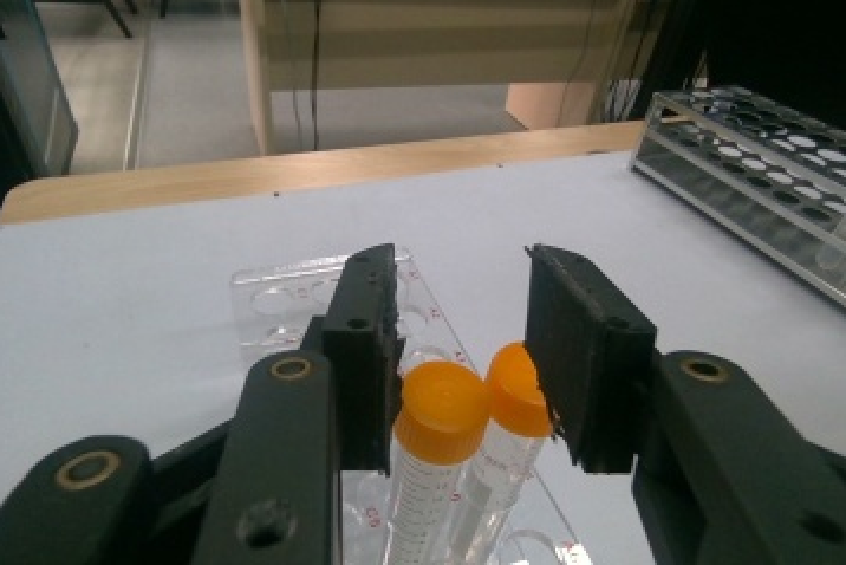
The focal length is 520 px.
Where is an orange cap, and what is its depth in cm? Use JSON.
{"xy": [440, 424], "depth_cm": 10.2}
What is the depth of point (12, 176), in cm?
117.9
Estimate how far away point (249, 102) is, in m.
2.24
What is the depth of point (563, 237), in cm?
38.4
